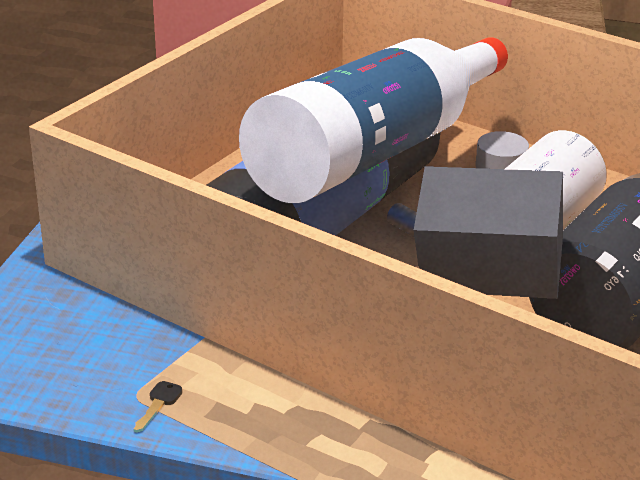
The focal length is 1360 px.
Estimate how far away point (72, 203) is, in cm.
99.5
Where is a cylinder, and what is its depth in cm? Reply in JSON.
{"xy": [499, 149], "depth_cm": 115.8}
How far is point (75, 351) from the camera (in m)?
0.960
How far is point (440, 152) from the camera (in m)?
1.199
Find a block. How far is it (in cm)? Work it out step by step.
Position in the image: (492, 229)
Edge pixels: (414, 229), (562, 235)
Span in pixels = sqrt((562 - 414)^2 + (235 - 229)^2) = 148 px
True span ≈ 9.4 cm
Distance from the camera = focal length * true span / span in pixels = 1360 * 9.4 / 148 = 86.4 cm
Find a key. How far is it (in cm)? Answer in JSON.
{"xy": [159, 399], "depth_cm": 91.1}
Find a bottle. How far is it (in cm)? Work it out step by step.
Position in the image: (359, 114)
Edge pixels: (352, 61), (398, 153)
Span in pixels = sqrt((398 - 352)^2 + (153 - 61)^2) = 103 px
True span ≈ 7.4 cm
Distance from the camera = focal length * true span / span in pixels = 1360 * 7.4 / 103 = 97.7 cm
